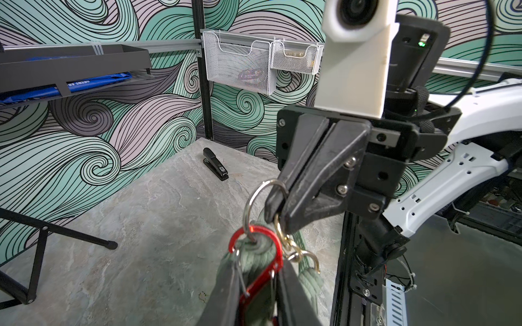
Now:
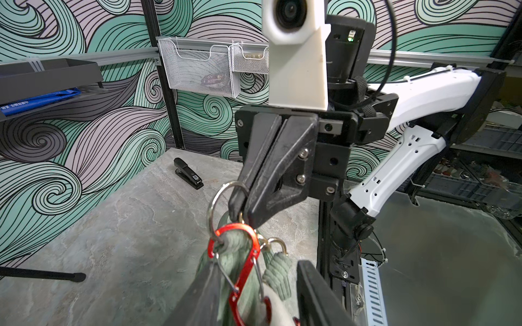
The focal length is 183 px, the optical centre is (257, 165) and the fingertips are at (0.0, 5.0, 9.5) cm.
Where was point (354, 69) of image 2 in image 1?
[417, 78]
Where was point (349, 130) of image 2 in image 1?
[407, 143]
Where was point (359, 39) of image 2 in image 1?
[430, 44]
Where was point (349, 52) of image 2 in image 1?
[415, 59]
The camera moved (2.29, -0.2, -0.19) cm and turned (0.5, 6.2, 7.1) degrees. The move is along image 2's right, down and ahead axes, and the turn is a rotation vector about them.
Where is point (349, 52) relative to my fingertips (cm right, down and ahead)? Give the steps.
In image 1: (415, 59)
Lens distortion: small, but non-square pixels can throw off triangulation
Depth ≈ 17.8 cm
Right of the camera ≈ 8.9 cm
Down from the camera ≈ -10.3 cm
Offset = (right, down, depth) − fingertips = (8.9, -10.3, 17.8) − (0.0, 5.0, 9.5) = (8.9, -15.3, 8.3) cm
Is that point where the fingertips would close? no
